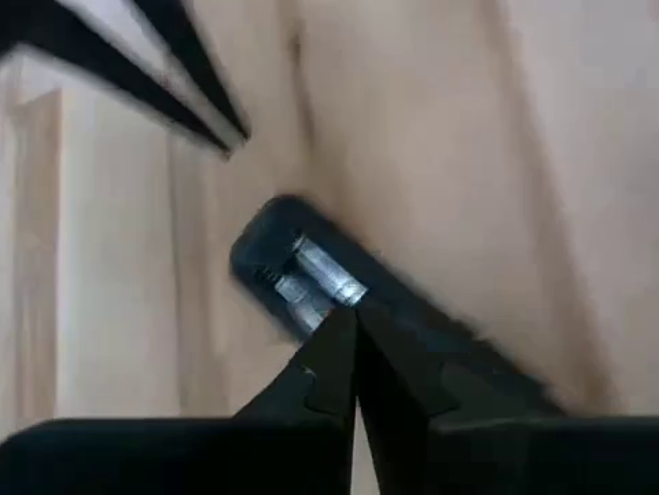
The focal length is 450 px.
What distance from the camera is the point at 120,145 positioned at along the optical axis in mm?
210

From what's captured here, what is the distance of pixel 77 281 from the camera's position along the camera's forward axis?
0.203 metres

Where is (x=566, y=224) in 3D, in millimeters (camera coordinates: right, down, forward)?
(72, -7, 138)

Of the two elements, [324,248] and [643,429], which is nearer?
[643,429]

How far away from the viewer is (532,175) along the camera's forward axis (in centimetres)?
14.4

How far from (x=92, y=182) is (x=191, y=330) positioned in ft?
0.313

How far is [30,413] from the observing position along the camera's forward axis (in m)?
0.197

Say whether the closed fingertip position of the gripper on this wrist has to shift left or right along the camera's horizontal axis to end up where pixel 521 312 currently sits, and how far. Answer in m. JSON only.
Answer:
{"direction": "right", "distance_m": 0.052}

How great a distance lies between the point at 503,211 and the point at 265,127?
0.098m

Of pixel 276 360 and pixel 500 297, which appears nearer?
pixel 500 297

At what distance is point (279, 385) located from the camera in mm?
65

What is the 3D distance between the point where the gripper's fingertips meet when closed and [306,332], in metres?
0.041

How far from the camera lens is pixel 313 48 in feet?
0.600

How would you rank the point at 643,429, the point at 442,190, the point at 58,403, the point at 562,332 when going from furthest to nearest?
the point at 58,403 → the point at 442,190 → the point at 562,332 → the point at 643,429

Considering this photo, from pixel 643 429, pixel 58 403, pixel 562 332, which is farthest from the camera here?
pixel 58 403

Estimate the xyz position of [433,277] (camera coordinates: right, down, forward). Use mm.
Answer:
(34, 10, 148)

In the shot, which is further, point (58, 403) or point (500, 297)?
point (58, 403)

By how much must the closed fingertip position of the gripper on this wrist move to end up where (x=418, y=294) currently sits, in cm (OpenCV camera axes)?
(2.2, -0.3, 3.6)

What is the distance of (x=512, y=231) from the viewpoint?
0.143 m

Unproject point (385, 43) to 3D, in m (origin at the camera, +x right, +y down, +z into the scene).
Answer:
(0.021, -0.079, 0.172)

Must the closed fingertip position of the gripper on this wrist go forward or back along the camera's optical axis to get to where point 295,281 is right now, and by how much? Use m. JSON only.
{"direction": "forward", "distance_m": 0.041}

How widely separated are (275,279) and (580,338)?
0.313 feet

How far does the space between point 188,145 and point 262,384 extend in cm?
10.8

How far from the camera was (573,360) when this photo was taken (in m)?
0.130

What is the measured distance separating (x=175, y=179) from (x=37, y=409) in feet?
0.401

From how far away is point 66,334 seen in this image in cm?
19.9

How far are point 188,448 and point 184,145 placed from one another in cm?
18.2
